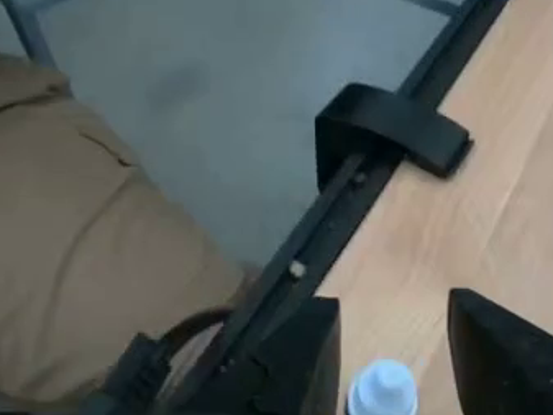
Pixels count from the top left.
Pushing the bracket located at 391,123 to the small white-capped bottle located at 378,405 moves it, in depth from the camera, closer
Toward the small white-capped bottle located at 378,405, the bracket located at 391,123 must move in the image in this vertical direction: down.
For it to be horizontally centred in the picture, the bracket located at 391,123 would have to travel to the left.
